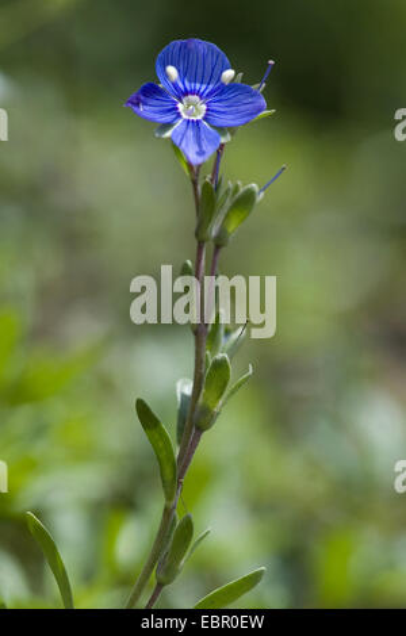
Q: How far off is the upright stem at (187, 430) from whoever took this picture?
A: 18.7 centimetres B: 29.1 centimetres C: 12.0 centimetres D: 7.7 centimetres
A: C
